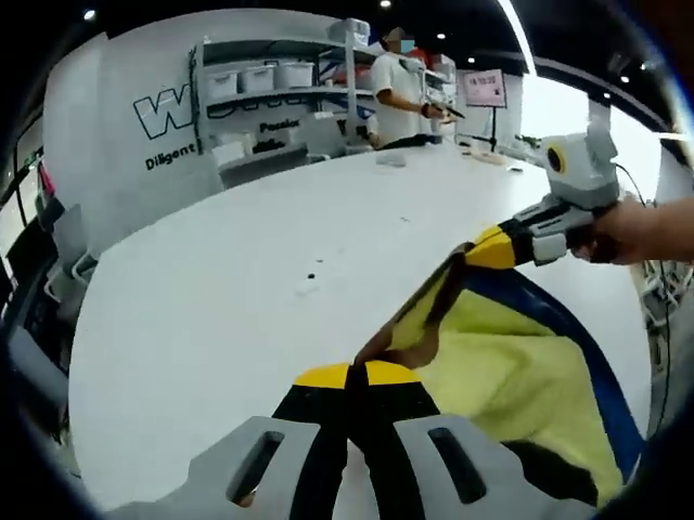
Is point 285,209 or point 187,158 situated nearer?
point 285,209

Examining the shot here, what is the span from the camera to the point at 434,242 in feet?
1.190

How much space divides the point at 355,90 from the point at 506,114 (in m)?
3.929

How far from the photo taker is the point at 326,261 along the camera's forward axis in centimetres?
32.8

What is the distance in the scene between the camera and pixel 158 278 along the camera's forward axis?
0.989ft

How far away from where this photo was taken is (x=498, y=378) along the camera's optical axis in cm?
15.3

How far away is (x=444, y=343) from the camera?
184 millimetres

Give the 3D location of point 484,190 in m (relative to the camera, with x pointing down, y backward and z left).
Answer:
(-0.214, -0.598, -0.404)

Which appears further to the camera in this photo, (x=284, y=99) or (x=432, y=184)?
(x=284, y=99)

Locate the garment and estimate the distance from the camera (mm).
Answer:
(493,374), 158 mm

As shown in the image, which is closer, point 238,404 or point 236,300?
point 238,404

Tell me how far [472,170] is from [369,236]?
28.16 inches

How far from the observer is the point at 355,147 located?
2066 millimetres

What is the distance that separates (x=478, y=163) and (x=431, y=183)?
23.34 inches

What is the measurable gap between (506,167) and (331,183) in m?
1.008

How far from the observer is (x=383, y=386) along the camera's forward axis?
8.2 centimetres

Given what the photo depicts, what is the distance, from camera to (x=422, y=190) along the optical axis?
0.579m

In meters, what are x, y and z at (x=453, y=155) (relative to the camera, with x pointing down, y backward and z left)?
(-0.577, -1.089, -0.561)
